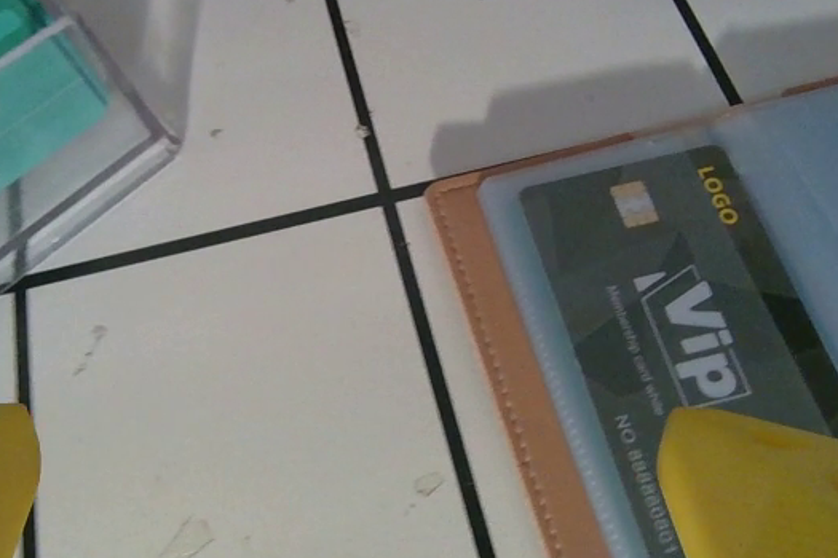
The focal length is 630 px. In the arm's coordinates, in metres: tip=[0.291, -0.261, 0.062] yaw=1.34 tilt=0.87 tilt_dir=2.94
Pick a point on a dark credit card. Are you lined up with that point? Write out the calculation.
Dark credit card: at (682, 310)
Going straight down, the gripper lands at: (351, 453)
Offset right in the image ≈ 0.075 m
Offset up in the image ≈ 0.030 m
Image right, in the arm's axes = (cos(yaw), sin(yaw)) = (cos(1.34), sin(1.34)) = (0.229, 0.973)
Image up, in the arm's axes = (-sin(yaw), cos(yaw)) = (-0.973, 0.229)
Move = offset right × image right + offset up × image up = 0.075 × (0.229, 0.973) + 0.030 × (-0.973, 0.229) = (-0.012, 0.080) m
Target = tip + move = (0.291, -0.261) + (-0.012, 0.080) = (0.279, -0.181) m
Distance to move = √((-0.012)² + 0.080²) = 0.081 m
Lined up (within 0.02 m)? 0.081 ≥ 0.02, so no
